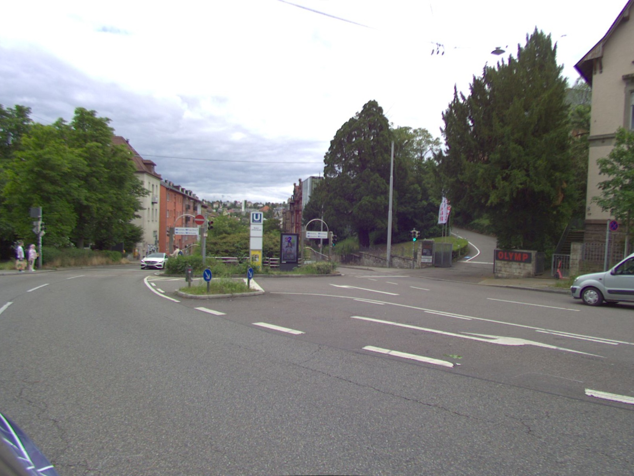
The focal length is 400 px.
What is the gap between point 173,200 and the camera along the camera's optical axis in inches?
3064

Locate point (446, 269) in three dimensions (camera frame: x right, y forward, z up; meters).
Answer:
(10.48, 31.75, -2.47)

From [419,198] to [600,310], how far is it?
41853 mm

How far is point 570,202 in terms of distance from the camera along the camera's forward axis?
21.0m

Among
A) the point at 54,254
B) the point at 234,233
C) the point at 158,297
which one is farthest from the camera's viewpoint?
the point at 234,233

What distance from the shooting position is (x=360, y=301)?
1188cm

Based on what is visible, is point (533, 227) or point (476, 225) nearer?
point (533, 227)

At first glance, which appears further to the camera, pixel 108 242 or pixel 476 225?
pixel 476 225

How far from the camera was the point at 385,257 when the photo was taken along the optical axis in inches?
1764

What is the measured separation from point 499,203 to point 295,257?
42.2 ft

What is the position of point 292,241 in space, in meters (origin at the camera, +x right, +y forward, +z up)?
(-1.56, 25.76, -0.24)

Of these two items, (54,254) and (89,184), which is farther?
(89,184)

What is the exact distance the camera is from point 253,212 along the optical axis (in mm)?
23885

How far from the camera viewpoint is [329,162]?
52083 mm

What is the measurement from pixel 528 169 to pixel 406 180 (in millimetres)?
31216

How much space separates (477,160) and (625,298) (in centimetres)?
1328

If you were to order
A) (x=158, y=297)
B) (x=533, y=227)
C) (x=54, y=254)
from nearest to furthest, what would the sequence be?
(x=158, y=297)
(x=533, y=227)
(x=54, y=254)

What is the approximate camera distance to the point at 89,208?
32.0 metres

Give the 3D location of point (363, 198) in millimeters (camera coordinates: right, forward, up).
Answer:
(5725, 47770, 4652)

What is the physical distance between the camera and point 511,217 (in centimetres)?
2353

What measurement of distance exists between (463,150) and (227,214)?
1885 centimetres

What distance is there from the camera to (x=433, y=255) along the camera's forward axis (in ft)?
110

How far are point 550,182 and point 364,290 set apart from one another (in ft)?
39.1
